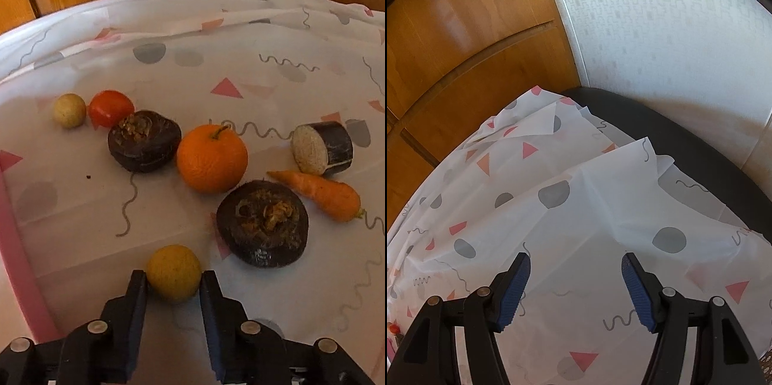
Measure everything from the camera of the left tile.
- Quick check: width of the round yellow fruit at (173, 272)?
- The round yellow fruit at (173, 272): about 2.4 centimetres.
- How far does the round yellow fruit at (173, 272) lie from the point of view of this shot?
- About 10.7 centimetres from the camera.
